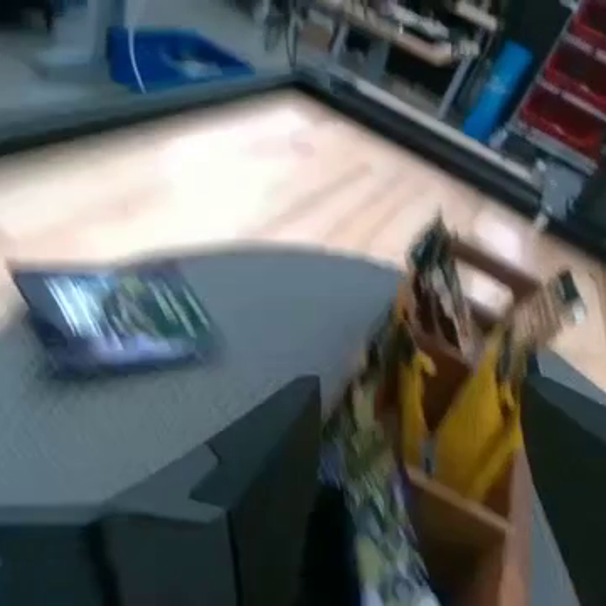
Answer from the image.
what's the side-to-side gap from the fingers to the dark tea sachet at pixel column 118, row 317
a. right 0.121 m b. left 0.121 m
b
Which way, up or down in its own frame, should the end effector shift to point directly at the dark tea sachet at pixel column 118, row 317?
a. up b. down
b
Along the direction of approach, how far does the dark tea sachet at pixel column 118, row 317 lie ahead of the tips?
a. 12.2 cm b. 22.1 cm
a
